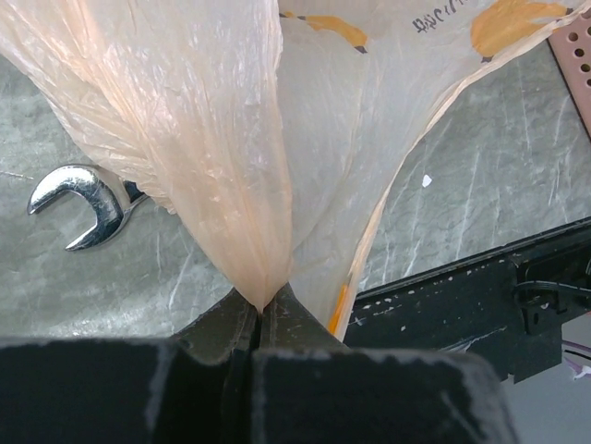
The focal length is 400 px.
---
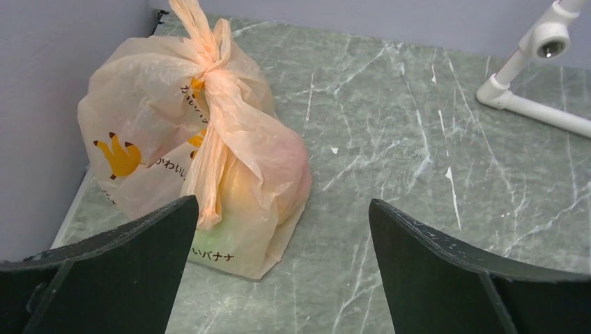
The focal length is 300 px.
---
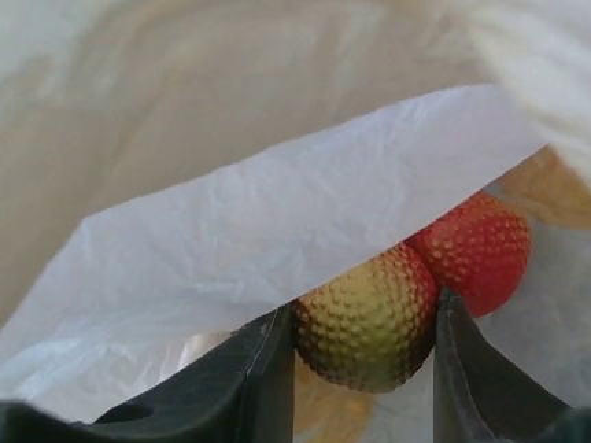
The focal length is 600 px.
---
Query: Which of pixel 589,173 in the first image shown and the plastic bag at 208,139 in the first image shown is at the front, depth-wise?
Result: The plastic bag at 208,139 in the first image shown.
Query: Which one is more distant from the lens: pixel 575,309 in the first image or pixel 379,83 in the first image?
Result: Pixel 575,309 in the first image.
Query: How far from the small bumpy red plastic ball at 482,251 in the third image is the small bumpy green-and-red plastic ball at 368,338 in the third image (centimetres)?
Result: ~4.0cm.
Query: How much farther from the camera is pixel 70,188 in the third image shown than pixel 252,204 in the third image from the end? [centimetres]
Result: 13.1cm.
